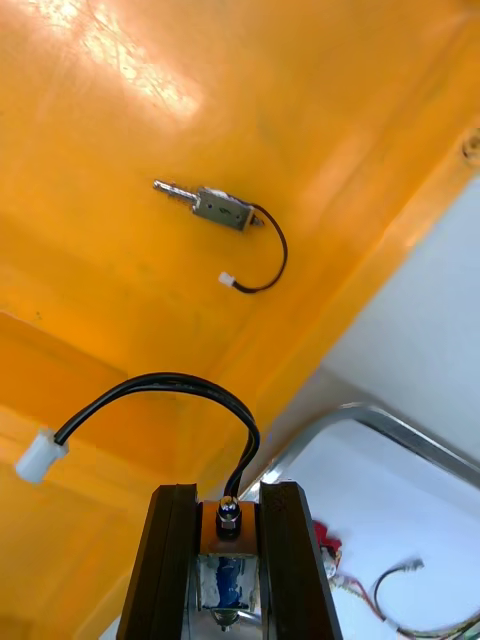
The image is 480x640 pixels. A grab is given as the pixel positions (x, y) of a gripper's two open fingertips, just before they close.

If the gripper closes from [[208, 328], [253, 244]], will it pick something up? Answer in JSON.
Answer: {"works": false, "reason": "misses"}

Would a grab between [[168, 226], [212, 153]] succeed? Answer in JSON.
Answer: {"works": true}

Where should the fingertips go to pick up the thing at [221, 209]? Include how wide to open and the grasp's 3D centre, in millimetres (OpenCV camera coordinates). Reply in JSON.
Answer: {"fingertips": [[201, 236], [223, 168]], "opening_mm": 37, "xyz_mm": [-10, -58, 212]}

